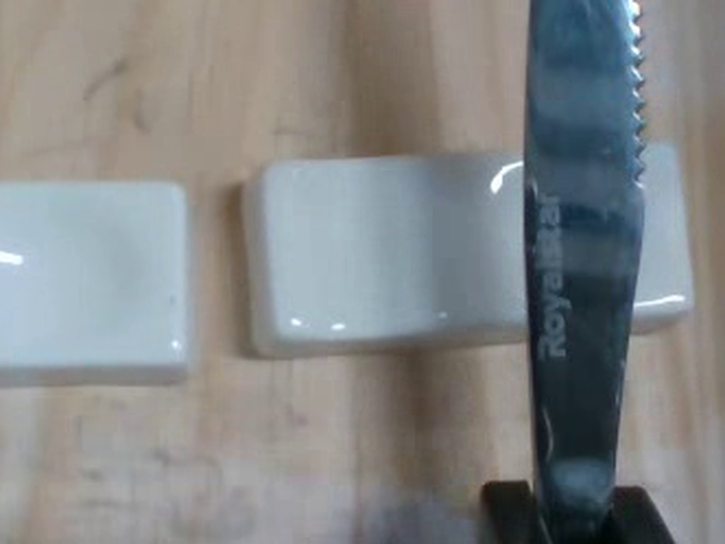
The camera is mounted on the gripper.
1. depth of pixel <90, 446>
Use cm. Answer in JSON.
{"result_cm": 22.1}
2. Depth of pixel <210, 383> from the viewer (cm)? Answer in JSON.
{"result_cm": 22.6}
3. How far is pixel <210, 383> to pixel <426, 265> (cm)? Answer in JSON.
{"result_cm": 4.2}
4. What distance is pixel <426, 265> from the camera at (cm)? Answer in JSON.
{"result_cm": 22.2}
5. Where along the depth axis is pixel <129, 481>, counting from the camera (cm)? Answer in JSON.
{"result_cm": 22.1}
